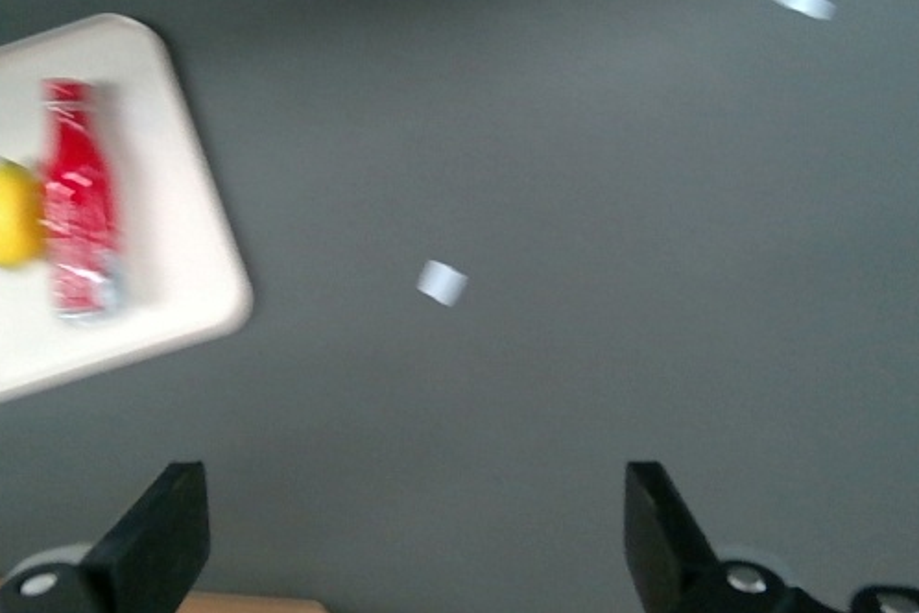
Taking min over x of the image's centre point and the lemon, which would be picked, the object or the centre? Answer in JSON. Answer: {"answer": "the object"}
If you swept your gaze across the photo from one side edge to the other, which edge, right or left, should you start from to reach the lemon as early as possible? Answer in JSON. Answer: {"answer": "left"}
